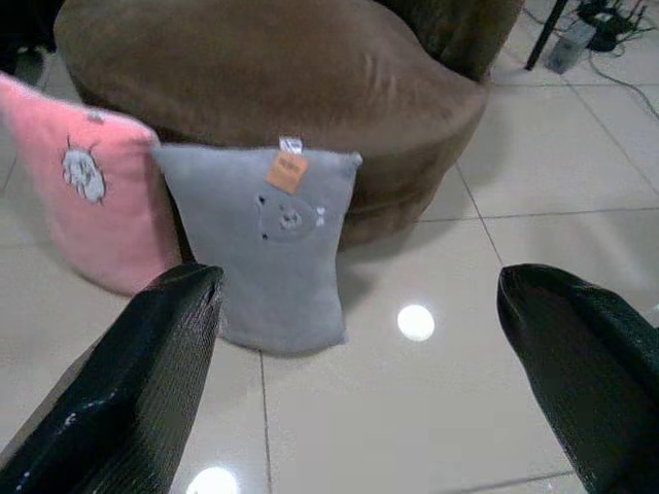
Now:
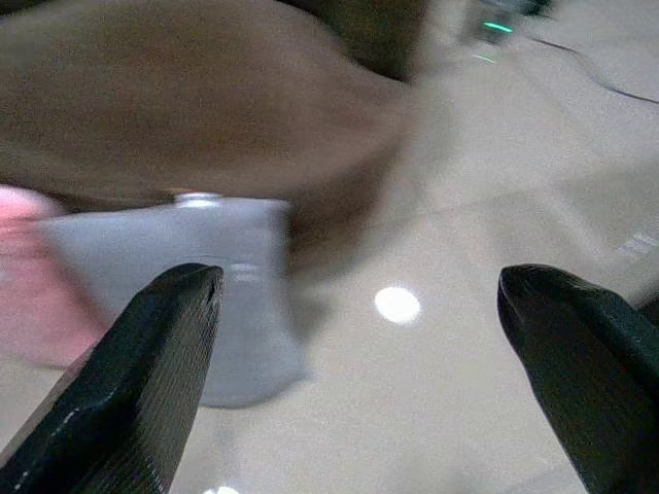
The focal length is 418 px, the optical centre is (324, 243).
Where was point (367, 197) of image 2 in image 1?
[427, 182]
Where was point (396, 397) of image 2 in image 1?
[426, 376]
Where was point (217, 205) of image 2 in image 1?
[307, 152]
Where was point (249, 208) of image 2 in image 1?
[334, 159]
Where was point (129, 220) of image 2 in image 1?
[228, 156]
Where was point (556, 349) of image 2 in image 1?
on the gripper
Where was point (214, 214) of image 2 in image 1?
[304, 159]
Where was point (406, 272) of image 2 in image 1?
[448, 265]
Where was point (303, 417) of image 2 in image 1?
[336, 377]
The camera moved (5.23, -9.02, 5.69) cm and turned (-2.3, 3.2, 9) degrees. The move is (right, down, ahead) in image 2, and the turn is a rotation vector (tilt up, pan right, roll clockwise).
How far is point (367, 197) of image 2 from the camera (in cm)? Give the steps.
Match in image 1: (427, 182)
Lens distortion: small
With the camera's turn undone = (427, 182) rotated by (2.3, -3.2, -9) degrees = (391, 152)
Shift in y = 152 - 197 = -45 px
Pixels from centre = 152 - 243 = -91 px
Depth = (focal length · move down - pixels from centre · move ahead) / shift = (418 · (-9.02) - (-91) · 5.69) / (-45) = (-3770.36 - (-517.79)) / (-45) = -3252.57 / (-45) = 72.3 cm
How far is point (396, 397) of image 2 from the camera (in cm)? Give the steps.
Match in image 1: (426, 376)
Lens distortion: small
With the camera's turn undone = (426, 376) rotated by (2.3, -3.2, -9) degrees = (418, 341)
Shift in y = 341 - 397 = -56 px
Pixels from centre = 341 - 243 = 98 px
Depth = (focal length · move down - pixels from centre · move ahead) / shift = (418 · (-9.02) - 98 · 5.69) / (-56) = (-3770.36 - 557.62) / (-56) = -4327.98 / (-56) = 77.3 cm
